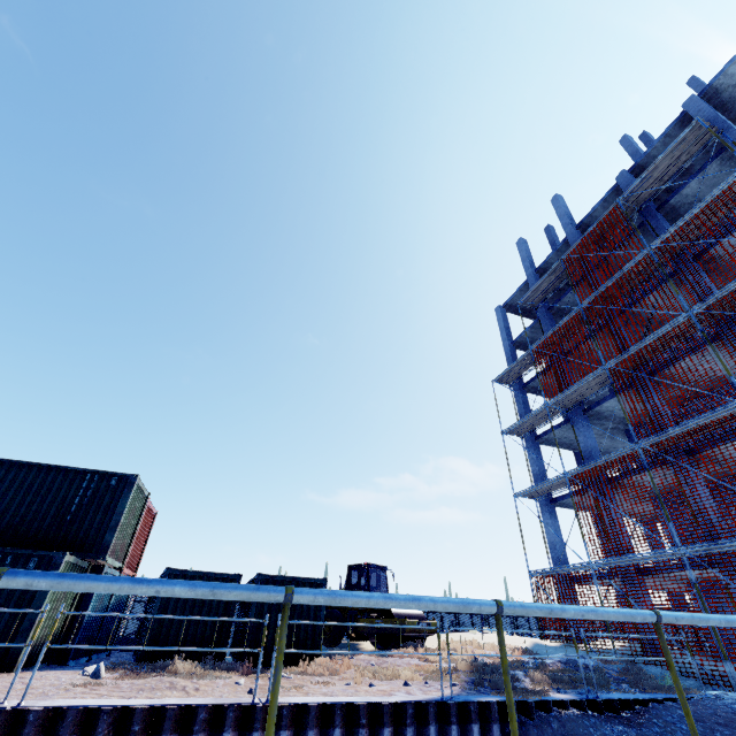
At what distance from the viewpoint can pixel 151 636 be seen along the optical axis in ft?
35.9

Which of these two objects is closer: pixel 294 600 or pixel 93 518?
pixel 294 600

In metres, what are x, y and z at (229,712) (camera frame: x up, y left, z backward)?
(-6.17, 2.48, -6.59)

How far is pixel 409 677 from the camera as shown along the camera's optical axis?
10.0 meters

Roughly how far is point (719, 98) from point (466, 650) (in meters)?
28.3

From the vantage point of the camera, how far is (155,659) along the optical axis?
1075 cm

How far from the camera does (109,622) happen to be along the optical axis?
13906 millimetres

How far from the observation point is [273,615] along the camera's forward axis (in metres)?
12.0

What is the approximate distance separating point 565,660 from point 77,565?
52.6ft

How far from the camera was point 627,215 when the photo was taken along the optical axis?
1830cm

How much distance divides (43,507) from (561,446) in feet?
87.0

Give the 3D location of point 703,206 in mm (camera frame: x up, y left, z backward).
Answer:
(6572, -13636, -14969)

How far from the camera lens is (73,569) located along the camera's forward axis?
415 inches

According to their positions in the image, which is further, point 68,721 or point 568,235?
point 568,235

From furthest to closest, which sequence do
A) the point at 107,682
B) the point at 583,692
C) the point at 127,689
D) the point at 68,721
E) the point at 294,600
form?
the point at 583,692 → the point at 107,682 → the point at 127,689 → the point at 68,721 → the point at 294,600

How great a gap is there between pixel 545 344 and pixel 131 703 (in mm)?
22491

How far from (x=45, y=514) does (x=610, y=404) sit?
24.6 m

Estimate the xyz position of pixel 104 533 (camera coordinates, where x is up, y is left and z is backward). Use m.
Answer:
(-5.10, 8.16, -11.38)

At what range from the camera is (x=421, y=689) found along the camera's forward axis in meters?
9.29

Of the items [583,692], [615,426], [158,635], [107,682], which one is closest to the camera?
[107,682]

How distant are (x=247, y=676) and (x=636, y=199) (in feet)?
84.1

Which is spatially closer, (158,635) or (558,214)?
(158,635)

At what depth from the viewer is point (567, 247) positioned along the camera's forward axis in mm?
25906
